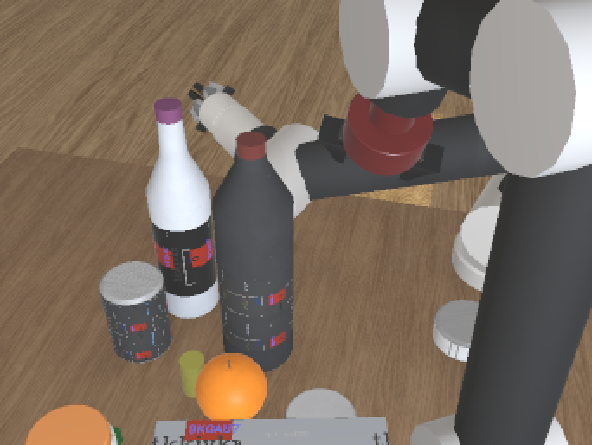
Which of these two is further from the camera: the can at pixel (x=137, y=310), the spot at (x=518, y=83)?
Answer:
can at pixel (x=137, y=310)
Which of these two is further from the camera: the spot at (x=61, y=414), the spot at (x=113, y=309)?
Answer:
spot at (x=113, y=309)
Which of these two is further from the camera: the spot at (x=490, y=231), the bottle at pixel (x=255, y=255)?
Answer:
spot at (x=490, y=231)
